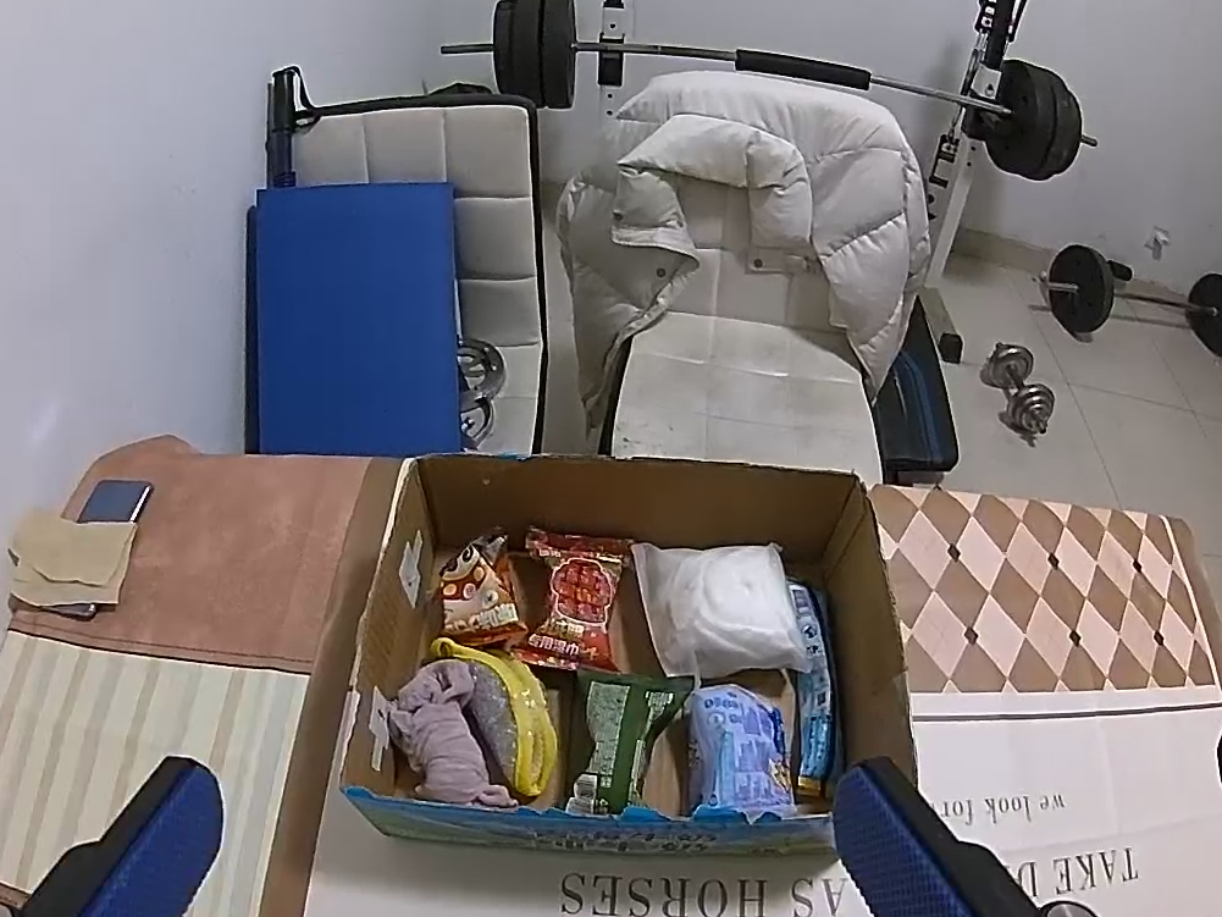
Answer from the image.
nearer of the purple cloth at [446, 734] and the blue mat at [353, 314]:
purple cloth
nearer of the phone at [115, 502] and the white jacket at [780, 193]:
phone
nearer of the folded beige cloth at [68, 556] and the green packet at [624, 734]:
green packet
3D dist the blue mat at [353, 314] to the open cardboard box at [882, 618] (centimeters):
84.7
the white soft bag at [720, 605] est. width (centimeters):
11.1
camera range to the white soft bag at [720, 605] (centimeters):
52.9
